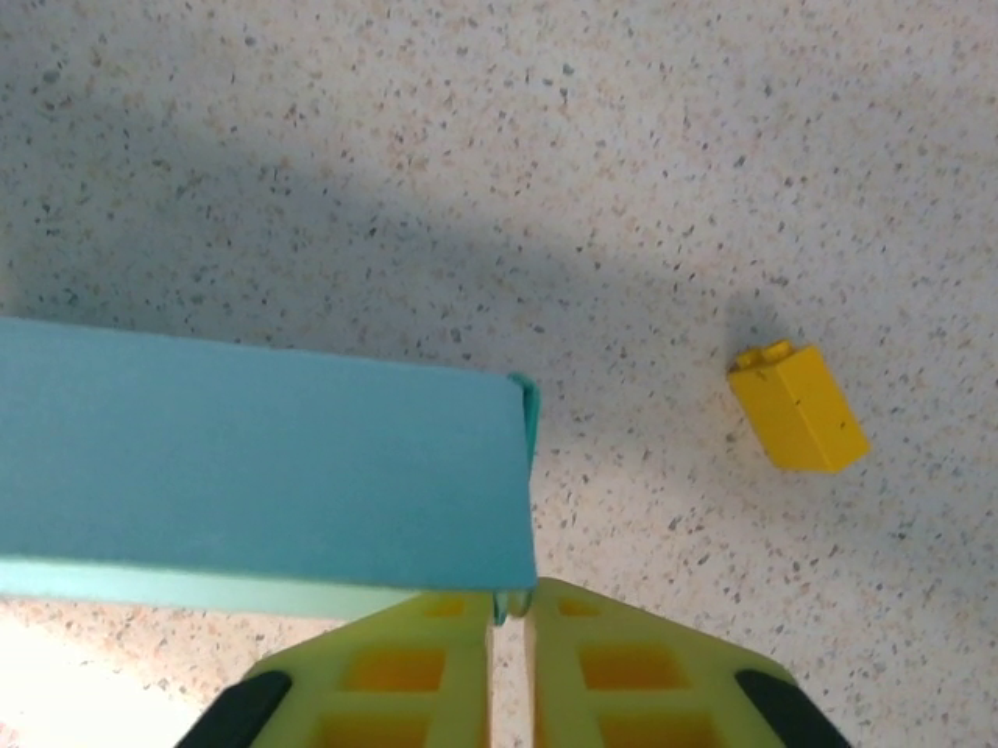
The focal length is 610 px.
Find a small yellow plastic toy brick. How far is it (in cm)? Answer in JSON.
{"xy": [802, 419], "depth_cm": 18.7}
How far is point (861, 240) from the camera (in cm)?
23.0
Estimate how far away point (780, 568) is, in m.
0.213
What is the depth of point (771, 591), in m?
0.212
